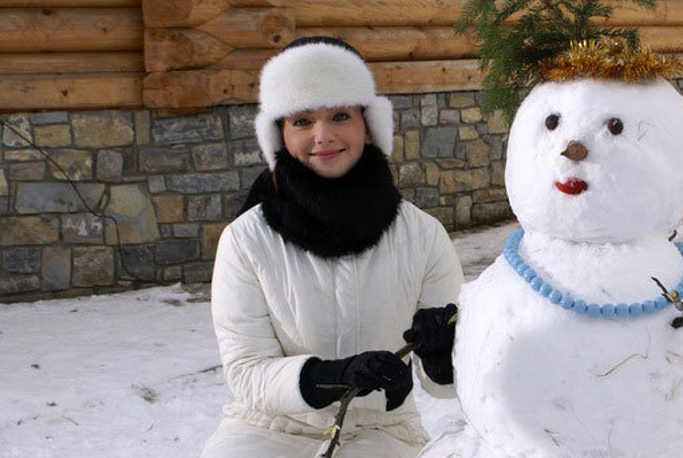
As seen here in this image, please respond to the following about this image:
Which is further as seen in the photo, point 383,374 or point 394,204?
point 394,204

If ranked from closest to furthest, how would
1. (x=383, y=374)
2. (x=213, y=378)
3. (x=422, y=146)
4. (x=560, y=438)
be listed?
(x=560, y=438) < (x=383, y=374) < (x=213, y=378) < (x=422, y=146)

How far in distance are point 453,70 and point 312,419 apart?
19.2 feet

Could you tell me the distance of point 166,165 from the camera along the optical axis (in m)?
6.90

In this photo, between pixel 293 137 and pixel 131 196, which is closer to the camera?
pixel 293 137

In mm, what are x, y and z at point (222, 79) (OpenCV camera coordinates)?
(-759, -963, 6813)

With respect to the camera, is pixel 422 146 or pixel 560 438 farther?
pixel 422 146

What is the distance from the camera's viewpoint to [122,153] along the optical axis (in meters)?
6.83

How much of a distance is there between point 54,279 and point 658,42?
6.09 metres

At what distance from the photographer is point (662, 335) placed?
182 centimetres

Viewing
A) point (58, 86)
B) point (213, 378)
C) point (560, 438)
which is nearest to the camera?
point (560, 438)

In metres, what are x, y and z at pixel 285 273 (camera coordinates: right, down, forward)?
(-0.14, 0.11, 2.63)

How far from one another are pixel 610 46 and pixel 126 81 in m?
5.23

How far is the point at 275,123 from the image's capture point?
2705 mm

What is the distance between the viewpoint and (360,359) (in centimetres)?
221

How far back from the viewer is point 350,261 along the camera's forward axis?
263cm

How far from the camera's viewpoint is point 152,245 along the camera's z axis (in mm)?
6935

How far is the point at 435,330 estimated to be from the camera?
6.84ft

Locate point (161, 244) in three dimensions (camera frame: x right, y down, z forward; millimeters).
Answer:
(-1186, 107, 6953)

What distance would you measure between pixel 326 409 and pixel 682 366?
3.42 feet

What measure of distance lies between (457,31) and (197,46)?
3.13 meters

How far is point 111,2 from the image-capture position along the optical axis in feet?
22.2

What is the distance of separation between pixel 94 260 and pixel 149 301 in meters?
0.52
